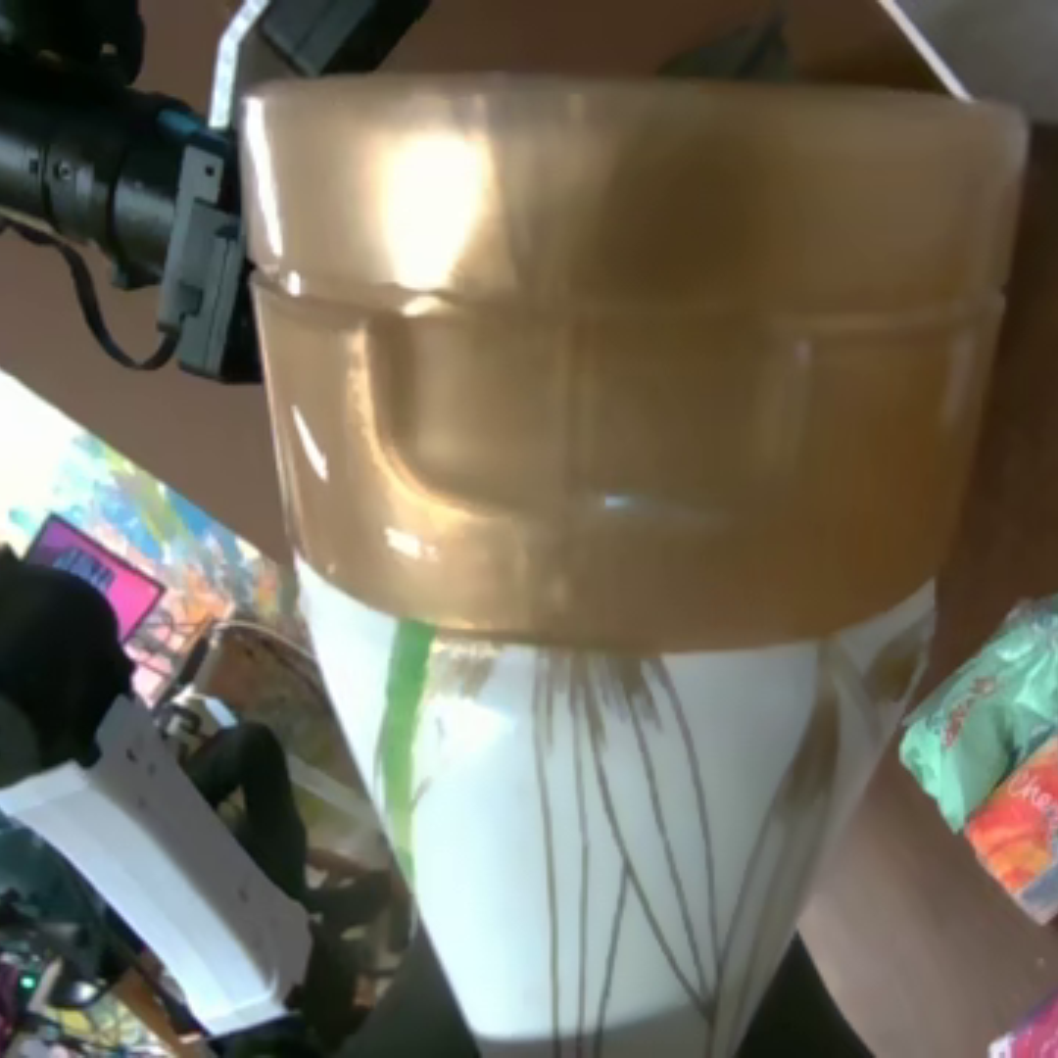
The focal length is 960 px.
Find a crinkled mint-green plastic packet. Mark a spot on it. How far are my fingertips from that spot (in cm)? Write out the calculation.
Where the fingertips would meet: at (595, 875), depth ≈ 9.5 cm
Crinkled mint-green plastic packet: at (1038, 674), depth ≈ 41.8 cm
Ahead = object depth - fingertip depth = 41.8 - 9.5 = 32.3 cm
Right of the fingertips ≈ 19.5 cm
Down from the fingertips ≈ 3.1 cm
Straight-line distance = sqrt(ahead^2 + right^2 + down^2) = sqrt(32.3^2 + 19.5^2 + 3.1^2) = 37.9 cm
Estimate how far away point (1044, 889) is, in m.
0.376
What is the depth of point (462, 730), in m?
0.066
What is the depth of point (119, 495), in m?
2.460
